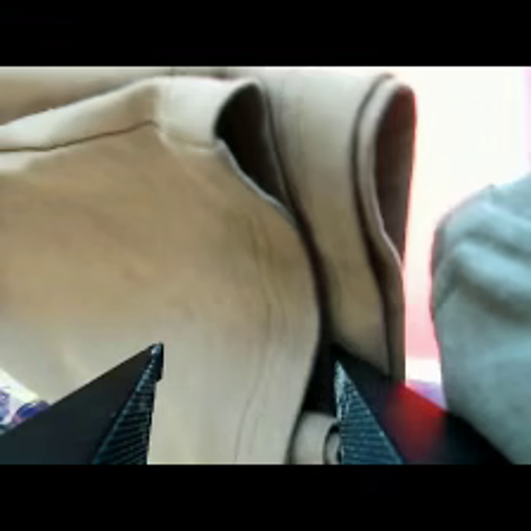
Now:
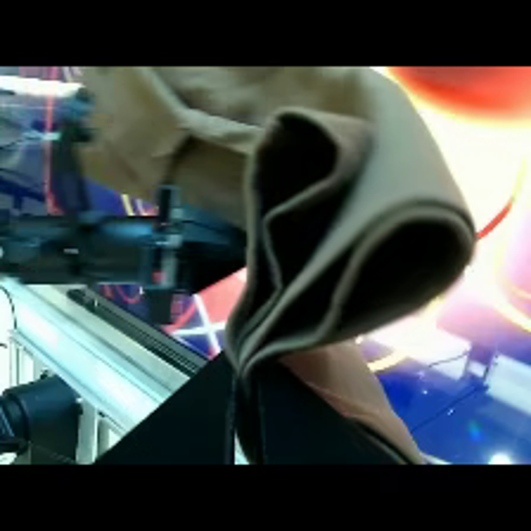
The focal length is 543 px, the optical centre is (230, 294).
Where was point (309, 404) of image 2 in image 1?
on the gripper
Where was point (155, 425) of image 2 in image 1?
on the gripper
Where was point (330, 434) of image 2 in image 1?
on the gripper
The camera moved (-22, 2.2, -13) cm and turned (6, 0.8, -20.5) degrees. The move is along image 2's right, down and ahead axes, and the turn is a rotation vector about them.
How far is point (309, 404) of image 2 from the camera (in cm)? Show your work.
In image 1: it moves with the camera, so can't triangulate
Estimated depth ≈ 12.1 cm
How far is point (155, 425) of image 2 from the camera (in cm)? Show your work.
In image 1: it moves with the camera, so can't triangulate
Estimated depth ≈ 11.2 cm
